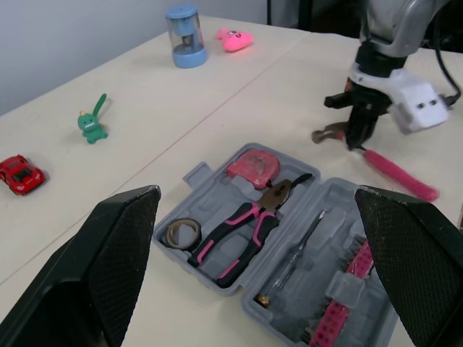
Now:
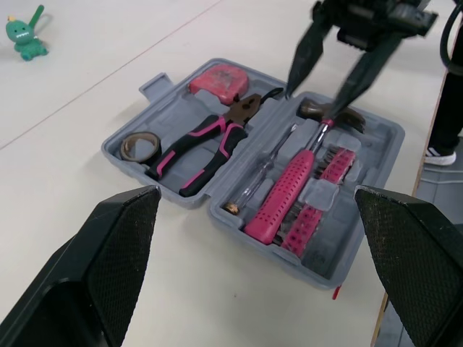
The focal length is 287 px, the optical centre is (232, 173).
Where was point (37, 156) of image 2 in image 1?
hidden
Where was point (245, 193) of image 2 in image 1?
[276, 284]
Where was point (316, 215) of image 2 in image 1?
[343, 312]
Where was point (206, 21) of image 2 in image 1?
[242, 100]
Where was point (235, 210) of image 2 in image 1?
[266, 302]
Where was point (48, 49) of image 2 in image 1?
[108, 132]
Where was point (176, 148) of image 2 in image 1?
[215, 237]
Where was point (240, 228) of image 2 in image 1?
[271, 323]
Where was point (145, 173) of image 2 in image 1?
[187, 261]
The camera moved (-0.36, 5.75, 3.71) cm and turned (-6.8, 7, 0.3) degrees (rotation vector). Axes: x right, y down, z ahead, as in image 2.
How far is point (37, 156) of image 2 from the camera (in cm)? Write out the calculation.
In image 1: hidden, so can't triangulate
Estimated depth ≈ 29.6 cm
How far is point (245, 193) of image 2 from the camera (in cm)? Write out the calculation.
In image 1: (276, 284)
Lens distortion: small
Corrected for the turn = (276, 284) rotated by (6.8, -7, -0.3) degrees = (240, 245)
Disparity in y = 245 − 193 = 52 px
Pixels from centre = 245 − 173 = 72 px
Depth = (focal length × move down − pixels from centre × move ahead) ÷ disparity = (287 × 5.75 − 72 × 3.71) ÷ 52 = (1650.25 − 267.12) ÷ 52 = 1383.13 ÷ 52 = 26.6 cm
